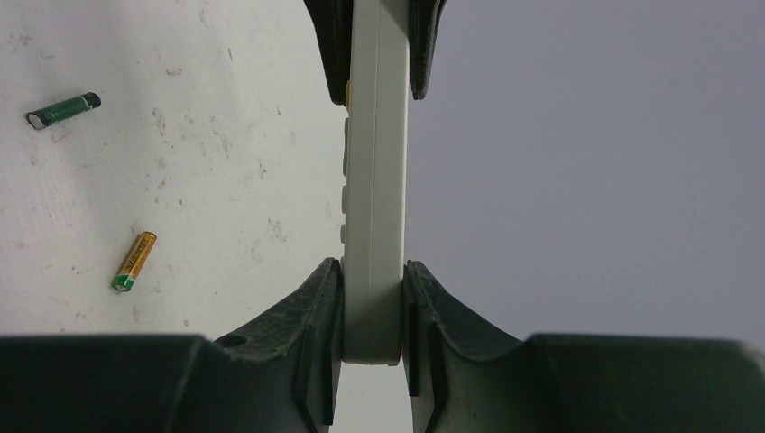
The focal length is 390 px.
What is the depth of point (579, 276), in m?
0.722
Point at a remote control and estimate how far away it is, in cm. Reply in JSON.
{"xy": [375, 179], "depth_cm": 12.3}
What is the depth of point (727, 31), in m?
0.584
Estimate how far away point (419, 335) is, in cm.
9.1
